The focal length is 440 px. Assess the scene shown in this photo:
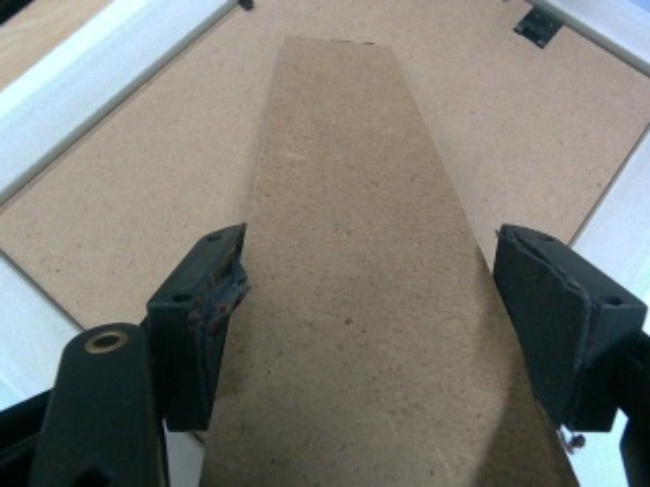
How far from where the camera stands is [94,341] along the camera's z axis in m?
0.065

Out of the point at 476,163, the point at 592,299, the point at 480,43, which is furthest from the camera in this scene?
the point at 480,43

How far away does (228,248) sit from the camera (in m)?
0.084

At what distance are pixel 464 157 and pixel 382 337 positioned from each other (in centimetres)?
12.2

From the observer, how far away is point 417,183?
10.1cm

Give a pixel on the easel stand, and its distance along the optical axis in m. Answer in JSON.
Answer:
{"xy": [360, 252], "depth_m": 0.087}

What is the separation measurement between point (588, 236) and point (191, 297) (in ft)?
0.491

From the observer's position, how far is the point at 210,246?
8.5 cm

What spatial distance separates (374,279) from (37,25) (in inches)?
14.43

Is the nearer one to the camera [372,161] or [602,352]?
[602,352]

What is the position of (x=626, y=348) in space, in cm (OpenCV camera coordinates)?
(4.6, 1.6, 6.6)

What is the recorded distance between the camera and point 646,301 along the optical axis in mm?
153

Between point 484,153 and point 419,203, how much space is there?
9.5 centimetres

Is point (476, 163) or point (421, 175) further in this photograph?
point (476, 163)

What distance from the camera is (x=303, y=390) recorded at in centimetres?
6.9

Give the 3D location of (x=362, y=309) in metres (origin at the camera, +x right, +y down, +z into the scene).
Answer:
(0.007, 0.012, 0.079)

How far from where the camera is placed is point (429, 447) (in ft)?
0.211

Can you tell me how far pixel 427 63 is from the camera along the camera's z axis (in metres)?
0.198
